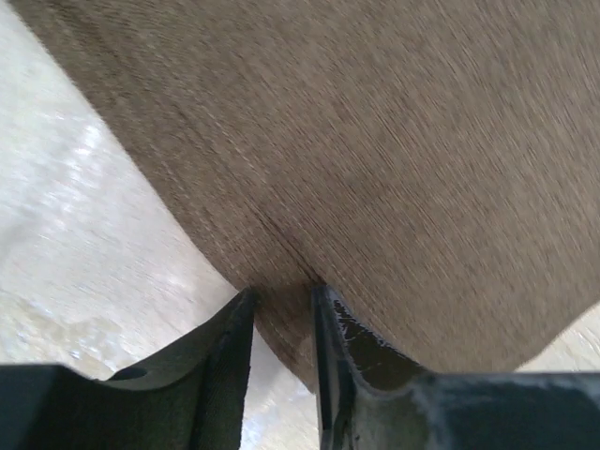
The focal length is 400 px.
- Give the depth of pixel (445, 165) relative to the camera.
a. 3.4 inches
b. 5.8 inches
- b
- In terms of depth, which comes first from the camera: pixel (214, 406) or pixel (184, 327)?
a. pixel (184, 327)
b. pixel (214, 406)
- b
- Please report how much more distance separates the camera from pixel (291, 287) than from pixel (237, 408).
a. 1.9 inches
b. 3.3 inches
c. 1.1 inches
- a
